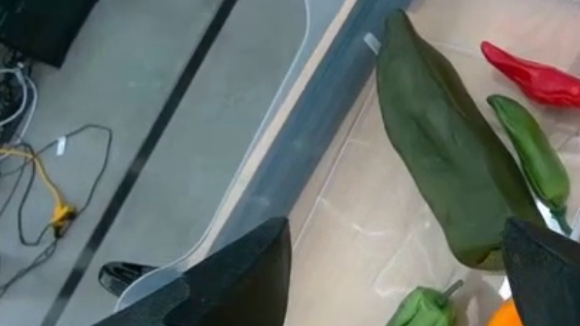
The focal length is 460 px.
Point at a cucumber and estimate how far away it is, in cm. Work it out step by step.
Position in the image: (443, 149)
Edges: (404, 165), (484, 120)
Apparent size = sqrt((484 - 404)**2 + (165 - 120)**2) = 92 px
True size ~ 3.8 cm
Distance = focal length * true size / apparent size = 460 * 3.8 / 92 = 19.0 cm
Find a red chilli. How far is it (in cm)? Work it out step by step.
Position in the image: (543, 79)
Edges: (538, 102), (551, 67)
Apparent size = sqrt((551 - 538)**2 + (102 - 67)**2) = 37 px
True size ~ 1.6 cm
Distance = focal length * true size / apparent size = 460 * 1.6 / 37 = 19.9 cm
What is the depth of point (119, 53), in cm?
195.4
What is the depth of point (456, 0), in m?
0.246
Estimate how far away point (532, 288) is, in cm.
9.2
